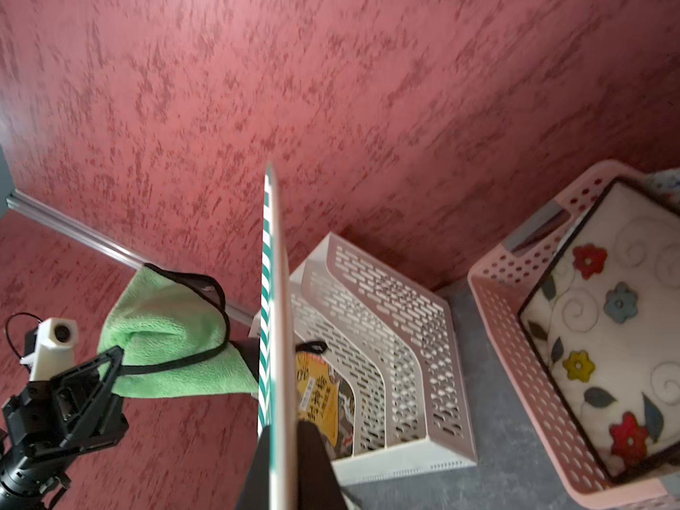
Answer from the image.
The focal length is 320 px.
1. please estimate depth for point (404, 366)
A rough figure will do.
62 cm
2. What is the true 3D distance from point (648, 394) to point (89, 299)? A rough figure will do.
101 cm
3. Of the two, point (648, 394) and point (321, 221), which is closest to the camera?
Point (648, 394)
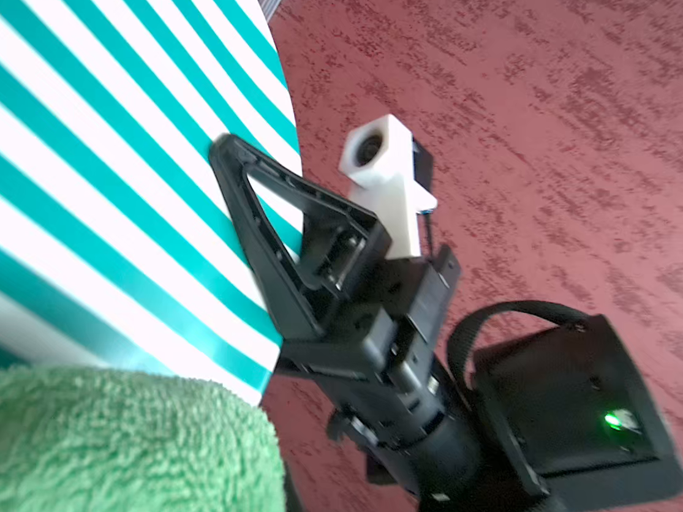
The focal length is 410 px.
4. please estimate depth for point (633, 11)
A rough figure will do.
50 cm
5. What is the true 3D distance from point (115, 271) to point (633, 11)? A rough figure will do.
58 cm
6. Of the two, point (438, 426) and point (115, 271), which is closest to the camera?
Point (115, 271)
